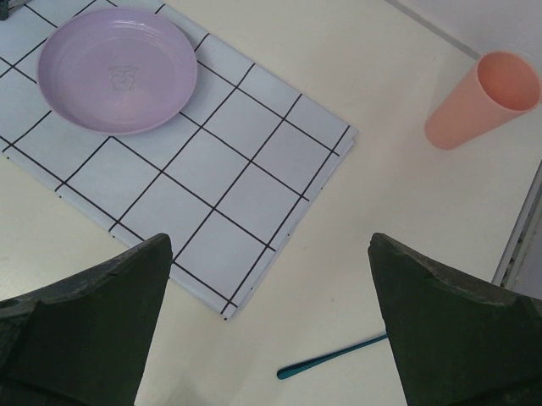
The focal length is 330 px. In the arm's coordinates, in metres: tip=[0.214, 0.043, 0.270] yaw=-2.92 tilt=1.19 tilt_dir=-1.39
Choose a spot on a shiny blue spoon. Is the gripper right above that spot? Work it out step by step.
Shiny blue spoon: pixel (292, 370)
Spot straight below the gripper: (247, 279)
Offset right in the image ≈ 0.055 m
Offset up in the image ≈ -0.103 m
Image right, in the arm's axes = (cos(yaw), sin(yaw)) = (cos(-2.92), sin(-2.92)) = (-0.976, -0.220)
Image up, in the arm's axes = (-sin(yaw), cos(yaw)) = (0.220, -0.976)
Move = offset right × image right + offset up × image up = 0.055 × (-0.976, -0.220) + (-0.103) × (0.220, -0.976) = (-0.076, 0.088) m
New position = tip + move = (0.214, 0.043) + (-0.076, 0.088) = (0.138, 0.131) m
Length of the move = √((-0.076)² + 0.088²) = 0.116 m
Lined up (within 0.02 m)? 0.116 ≥ 0.02, so no
